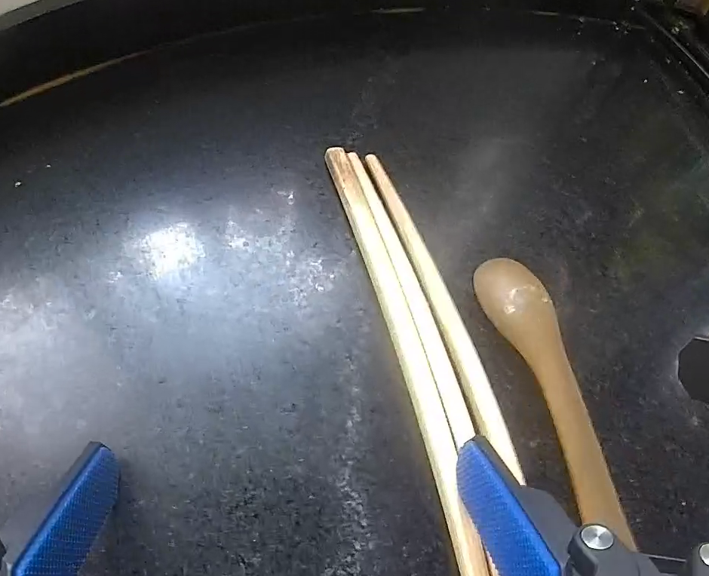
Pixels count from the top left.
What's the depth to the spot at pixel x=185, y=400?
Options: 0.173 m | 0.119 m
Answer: 0.119 m
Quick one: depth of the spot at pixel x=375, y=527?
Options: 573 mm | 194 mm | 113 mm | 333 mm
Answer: 113 mm
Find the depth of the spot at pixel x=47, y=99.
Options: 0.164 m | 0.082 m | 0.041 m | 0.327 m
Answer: 0.164 m
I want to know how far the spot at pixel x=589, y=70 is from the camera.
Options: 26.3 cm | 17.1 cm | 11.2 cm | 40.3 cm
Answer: 26.3 cm
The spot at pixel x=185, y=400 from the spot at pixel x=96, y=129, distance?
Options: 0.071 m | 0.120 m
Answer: 0.120 m
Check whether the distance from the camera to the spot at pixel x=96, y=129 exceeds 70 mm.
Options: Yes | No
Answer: Yes
